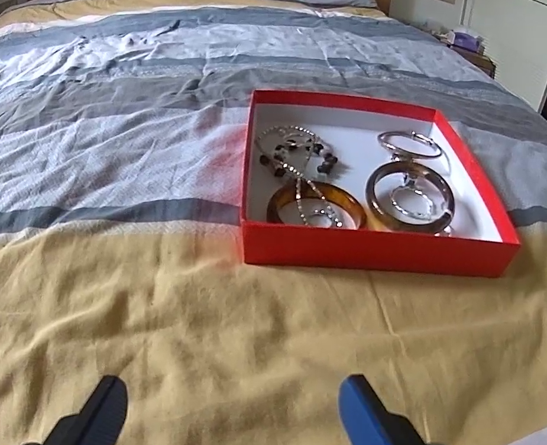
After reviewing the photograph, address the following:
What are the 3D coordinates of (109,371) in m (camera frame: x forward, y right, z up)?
(0.166, -0.087, -0.077)

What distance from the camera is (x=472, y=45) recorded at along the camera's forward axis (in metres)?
1.526

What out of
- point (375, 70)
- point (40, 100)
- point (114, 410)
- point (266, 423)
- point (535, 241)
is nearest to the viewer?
point (114, 410)

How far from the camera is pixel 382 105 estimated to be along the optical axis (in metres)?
0.370

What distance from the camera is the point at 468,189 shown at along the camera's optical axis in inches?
12.06

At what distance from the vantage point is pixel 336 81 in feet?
1.723

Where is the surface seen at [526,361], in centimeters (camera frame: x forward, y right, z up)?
(19.0, 17.6, -8.3)

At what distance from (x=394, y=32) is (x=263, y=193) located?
995 mm

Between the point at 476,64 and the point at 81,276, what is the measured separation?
1.921 meters

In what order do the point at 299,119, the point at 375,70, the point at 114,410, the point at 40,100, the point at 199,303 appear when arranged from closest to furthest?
the point at 114,410
the point at 199,303
the point at 299,119
the point at 40,100
the point at 375,70

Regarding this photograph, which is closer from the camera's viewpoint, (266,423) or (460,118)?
(266,423)

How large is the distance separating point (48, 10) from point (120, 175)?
1.390 m

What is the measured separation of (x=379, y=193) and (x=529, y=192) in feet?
0.651

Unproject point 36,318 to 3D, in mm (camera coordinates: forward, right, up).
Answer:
(186, -147, -55)

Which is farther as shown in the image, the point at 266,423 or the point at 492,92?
the point at 492,92

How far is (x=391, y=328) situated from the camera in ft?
0.681

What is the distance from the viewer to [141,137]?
0.357m

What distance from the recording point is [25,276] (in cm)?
20.8

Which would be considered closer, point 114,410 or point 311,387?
point 114,410

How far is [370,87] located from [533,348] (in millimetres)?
433

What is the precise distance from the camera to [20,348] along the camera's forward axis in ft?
0.541

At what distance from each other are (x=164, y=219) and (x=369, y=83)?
41.8cm

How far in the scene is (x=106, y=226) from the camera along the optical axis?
0.827 feet
